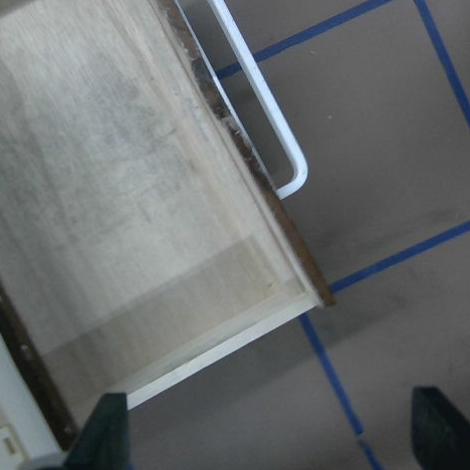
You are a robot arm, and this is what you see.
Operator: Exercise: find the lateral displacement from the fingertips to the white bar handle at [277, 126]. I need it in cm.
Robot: right: 1.8
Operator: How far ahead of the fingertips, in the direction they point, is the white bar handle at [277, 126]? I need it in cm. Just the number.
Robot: 16.8
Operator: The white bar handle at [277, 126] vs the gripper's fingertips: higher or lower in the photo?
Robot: higher
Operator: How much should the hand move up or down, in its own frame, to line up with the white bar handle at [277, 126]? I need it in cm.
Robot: up: 11.4
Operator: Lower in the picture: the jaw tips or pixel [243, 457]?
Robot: pixel [243, 457]
